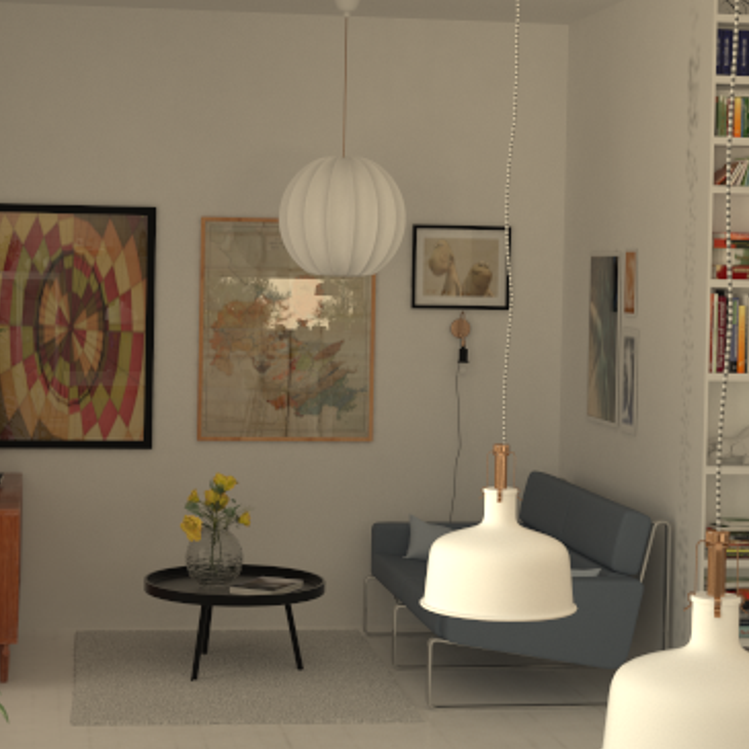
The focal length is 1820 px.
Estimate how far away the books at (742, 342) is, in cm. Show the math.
Opposite edges: (743, 301), (743, 374)
Real span ≈ 28.0 cm
Span in the image = 374 - 301 = 73 px
Depth = focal length * real span / span in the image = 1820 * 28.0 / 73 = 698.1 cm
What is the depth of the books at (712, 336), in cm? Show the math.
Opposite edges: (714, 291), (712, 372)
Real span ≈ 31.2 cm
Span in the image = sqrt((714 - 712)^2 + (372 - 291)^2) = 81 px
Depth = focal length * real span / span in the image = 1820 * 31.2 / 81 = 701.0 cm
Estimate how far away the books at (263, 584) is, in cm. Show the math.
Opposite edges: (230, 585), (304, 584)
Real span ≈ 30.8 cm
Span in the image = sqrt((304 - 230)^2 + (585 - 584)^2) = 74 px
Depth = focal length * real span / span in the image = 1820 * 30.8 / 74 = 757.5 cm
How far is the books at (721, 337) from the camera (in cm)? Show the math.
Opposite edges: (722, 293), (720, 373)
Real span ≈ 31.1 cm
Span in the image = sqrt((722 - 720)^2 + (373 - 293)^2) = 80 px
Depth = focal length * real span / span in the image = 1820 * 31.1 / 80 = 707.5 cm
